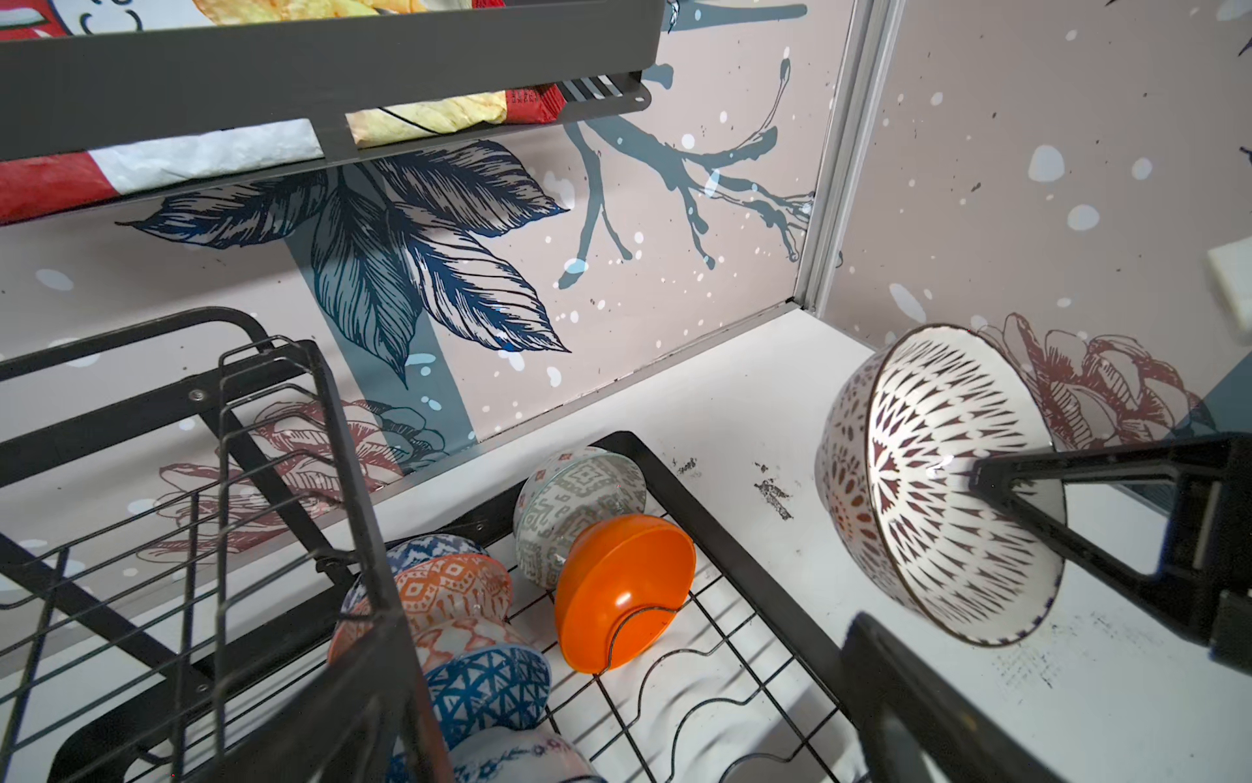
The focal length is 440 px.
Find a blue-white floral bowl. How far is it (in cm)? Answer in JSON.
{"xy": [516, 759], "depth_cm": 20.7}
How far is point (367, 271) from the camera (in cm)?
39.9
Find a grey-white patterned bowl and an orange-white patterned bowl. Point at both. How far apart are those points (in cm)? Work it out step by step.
Grey-white patterned bowl: at (576, 502), depth ≈ 33.8 cm
Orange-white patterned bowl: at (447, 590), depth ≈ 27.9 cm
Offset in the image plane ≈ 8.4 cm
Depth offset = 33.8 - 27.9 = 5.9 cm
Total distance = √(offset in the image plane² + depth offset²) = √(8.4² + 5.9²) = 10.3 cm
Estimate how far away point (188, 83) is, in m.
0.175
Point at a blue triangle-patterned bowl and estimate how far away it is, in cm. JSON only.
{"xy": [488, 684], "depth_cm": 24.1}
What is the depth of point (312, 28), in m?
0.183
